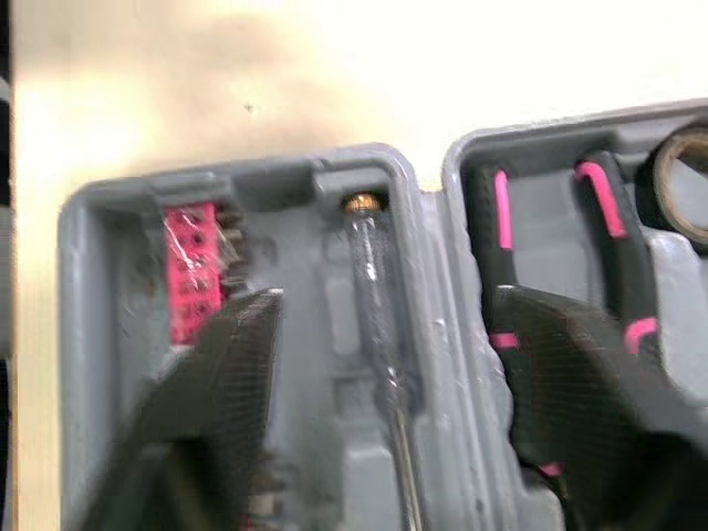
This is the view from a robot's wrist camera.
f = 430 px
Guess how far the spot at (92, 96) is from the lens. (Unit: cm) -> I'd say 17.3cm.
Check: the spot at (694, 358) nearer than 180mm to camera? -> Yes.
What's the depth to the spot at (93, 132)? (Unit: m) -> The camera is 0.171m from the spot at (93, 132).
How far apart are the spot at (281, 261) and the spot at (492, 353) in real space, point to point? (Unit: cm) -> 7.7cm
